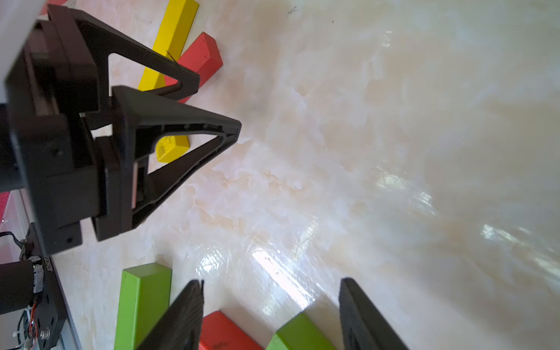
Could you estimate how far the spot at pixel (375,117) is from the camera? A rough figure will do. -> 15 centimeters
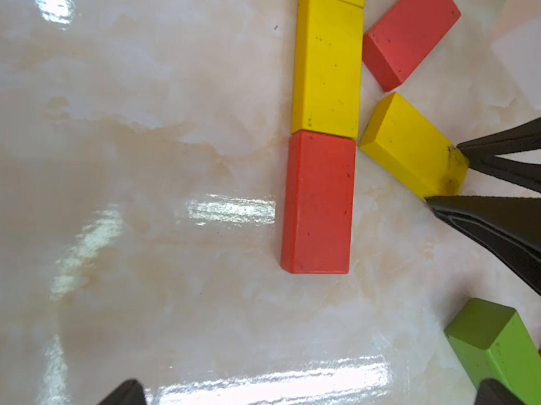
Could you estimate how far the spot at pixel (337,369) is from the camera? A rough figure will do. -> 17 centimeters
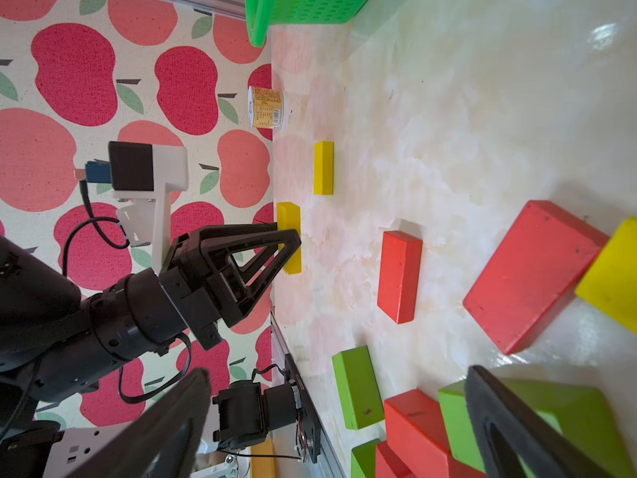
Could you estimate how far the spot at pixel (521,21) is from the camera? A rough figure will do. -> 12 centimeters
